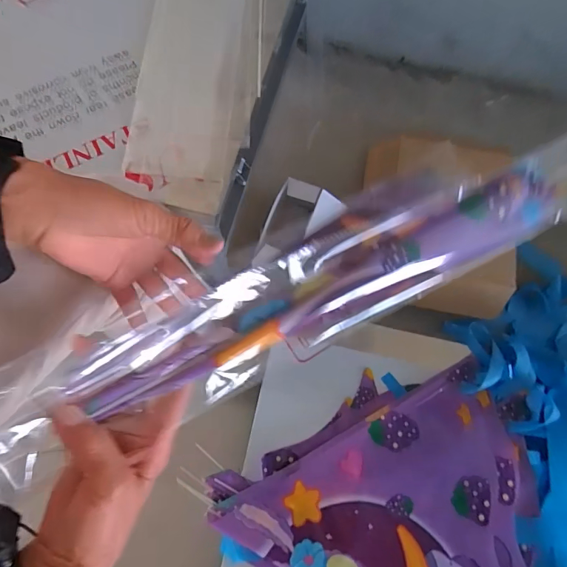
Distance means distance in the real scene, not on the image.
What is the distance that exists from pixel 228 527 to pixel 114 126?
1.847 feet

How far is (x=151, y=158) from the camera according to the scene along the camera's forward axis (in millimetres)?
457

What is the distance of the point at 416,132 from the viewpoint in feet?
3.67

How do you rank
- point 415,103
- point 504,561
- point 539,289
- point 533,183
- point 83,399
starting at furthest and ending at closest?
point 415,103, point 539,289, point 504,561, point 533,183, point 83,399

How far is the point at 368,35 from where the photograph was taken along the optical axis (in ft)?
3.40

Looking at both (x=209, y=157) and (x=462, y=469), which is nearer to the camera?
(x=209, y=157)

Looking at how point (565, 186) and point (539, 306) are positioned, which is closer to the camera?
point (565, 186)

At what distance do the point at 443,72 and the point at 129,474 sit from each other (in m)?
1.20

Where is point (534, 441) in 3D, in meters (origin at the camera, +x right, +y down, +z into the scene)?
(0.419, 0.265, 0.708)

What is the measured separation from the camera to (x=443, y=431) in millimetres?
708

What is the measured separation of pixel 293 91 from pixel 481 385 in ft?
2.59

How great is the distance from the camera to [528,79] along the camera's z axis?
109.2cm

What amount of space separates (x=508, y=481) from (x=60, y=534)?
2.253 ft

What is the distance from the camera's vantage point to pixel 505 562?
65.1 cm

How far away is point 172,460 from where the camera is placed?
79.3 cm

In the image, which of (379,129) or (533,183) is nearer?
(533,183)

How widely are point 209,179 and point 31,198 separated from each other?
0.697 feet

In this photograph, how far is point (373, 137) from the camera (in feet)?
3.66

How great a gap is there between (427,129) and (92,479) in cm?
111.2

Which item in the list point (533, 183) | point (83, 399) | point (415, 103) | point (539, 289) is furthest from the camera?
point (415, 103)

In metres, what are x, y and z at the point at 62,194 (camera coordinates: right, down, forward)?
(-0.151, -0.060, 0.276)

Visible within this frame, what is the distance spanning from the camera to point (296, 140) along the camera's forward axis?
3.625 ft

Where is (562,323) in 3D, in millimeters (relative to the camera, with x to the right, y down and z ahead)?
(590, 87, 910)
